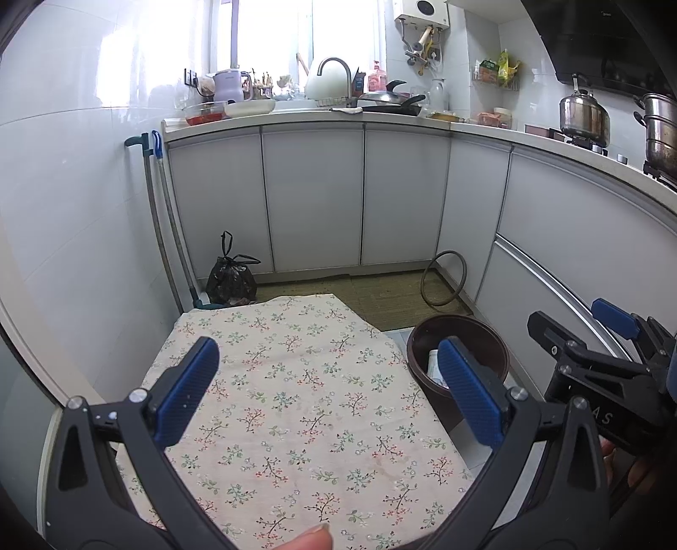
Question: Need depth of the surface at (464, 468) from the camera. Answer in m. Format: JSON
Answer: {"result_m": 0.300}

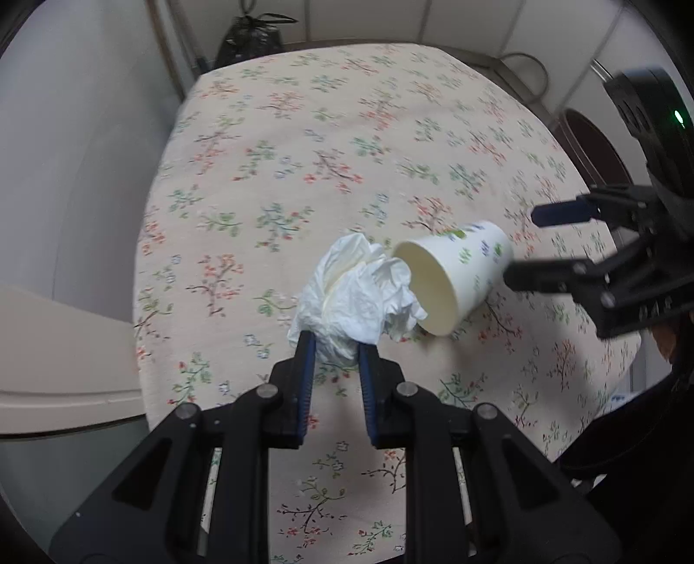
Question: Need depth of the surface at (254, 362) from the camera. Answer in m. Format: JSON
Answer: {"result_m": 0.192}

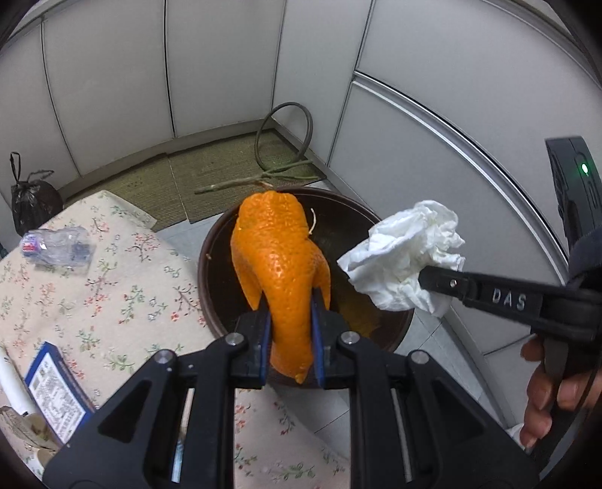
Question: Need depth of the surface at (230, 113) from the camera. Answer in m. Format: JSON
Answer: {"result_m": 0.768}

